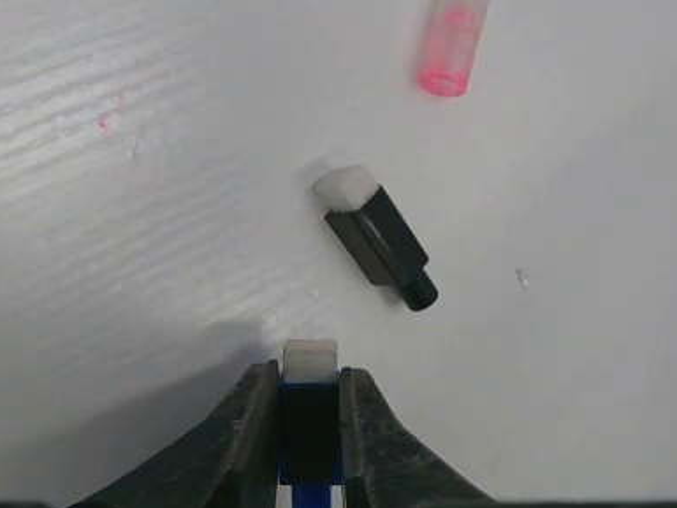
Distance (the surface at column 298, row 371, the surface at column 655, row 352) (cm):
16
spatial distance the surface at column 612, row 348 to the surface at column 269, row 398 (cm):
15
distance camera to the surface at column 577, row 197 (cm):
21
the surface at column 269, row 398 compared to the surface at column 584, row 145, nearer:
surface at column 269, row 398
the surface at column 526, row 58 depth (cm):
20
